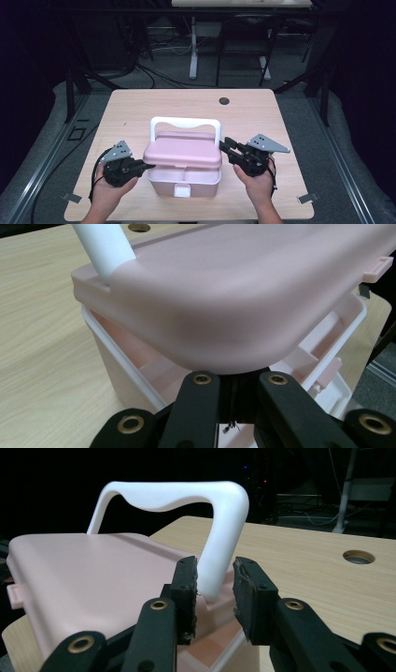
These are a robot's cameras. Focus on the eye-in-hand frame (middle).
which one is more distant the raised lid at (256, 286) or the point at (337, 319) The point at (337, 319)
Can you tell me whether the point at (66, 288) or the point at (175, 346) is closer to the camera? The point at (175, 346)
Would you say the point at (215, 328) or the point at (68, 407) is farther from the camera? The point at (68, 407)
Depth estimate for the point at (198, 363), please. ~8.2 cm
Give me the depth of the point at (380, 398). ~107.9 cm
